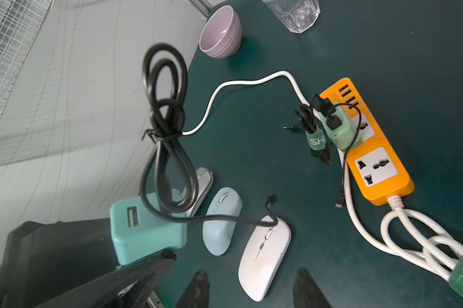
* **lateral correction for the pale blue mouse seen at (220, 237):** Left.
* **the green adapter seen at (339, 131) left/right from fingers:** Right: 100mm.
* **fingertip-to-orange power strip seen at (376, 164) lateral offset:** Right: 146mm.
